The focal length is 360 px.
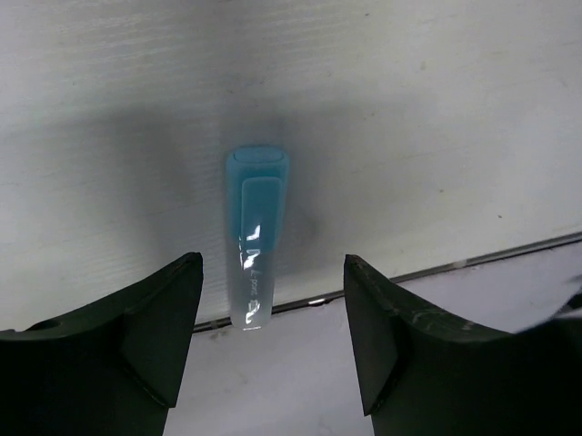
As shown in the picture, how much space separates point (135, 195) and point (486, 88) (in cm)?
14.6

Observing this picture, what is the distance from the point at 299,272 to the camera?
0.201 m

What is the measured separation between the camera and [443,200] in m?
0.185

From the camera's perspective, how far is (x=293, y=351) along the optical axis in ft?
0.848

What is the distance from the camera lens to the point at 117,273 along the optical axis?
171 mm

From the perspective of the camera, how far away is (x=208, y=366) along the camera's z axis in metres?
0.246

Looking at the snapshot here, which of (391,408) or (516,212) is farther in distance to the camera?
(516,212)

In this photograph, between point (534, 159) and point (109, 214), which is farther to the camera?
point (534, 159)

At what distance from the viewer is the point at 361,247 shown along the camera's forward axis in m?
0.198

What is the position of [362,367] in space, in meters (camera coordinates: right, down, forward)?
(0.025, 0.046, 0.112)

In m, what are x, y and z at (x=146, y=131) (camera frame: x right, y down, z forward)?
(-0.048, -0.032, 0.124)

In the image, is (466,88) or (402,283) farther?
(402,283)

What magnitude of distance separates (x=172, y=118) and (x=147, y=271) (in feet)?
0.274

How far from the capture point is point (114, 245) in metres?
0.158

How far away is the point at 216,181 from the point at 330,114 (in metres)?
0.052

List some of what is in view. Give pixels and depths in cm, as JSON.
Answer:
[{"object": "light blue marker", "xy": [254, 238], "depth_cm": 15.0}]

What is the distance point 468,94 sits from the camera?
14.2cm

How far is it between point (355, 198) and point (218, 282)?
8.5 centimetres
